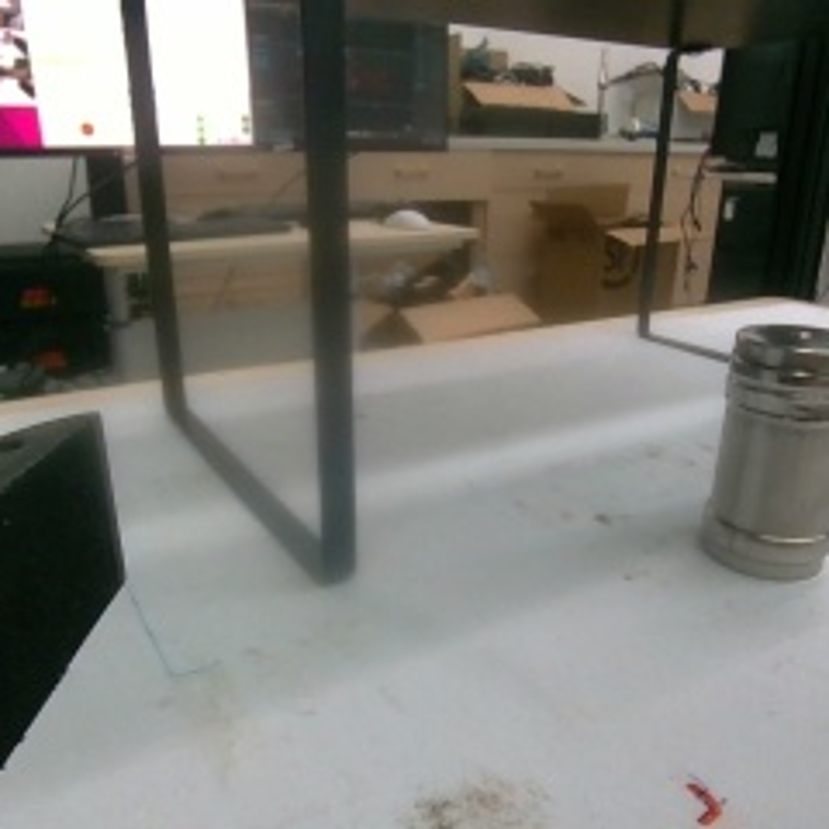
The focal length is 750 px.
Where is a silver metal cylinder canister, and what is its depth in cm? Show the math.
Location: (799, 367)
Edges: (758, 576), (808, 329)
Span in pixels = sqrt((808 - 758)^2 + (576 - 329)^2) = 252 px
True span ≈ 8.3 cm
Depth = focal length * true span / span in pixels = 750 * 8.3 / 252 = 24.7 cm
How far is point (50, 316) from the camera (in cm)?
229.4
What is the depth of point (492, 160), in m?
2.82
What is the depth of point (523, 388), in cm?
45.0
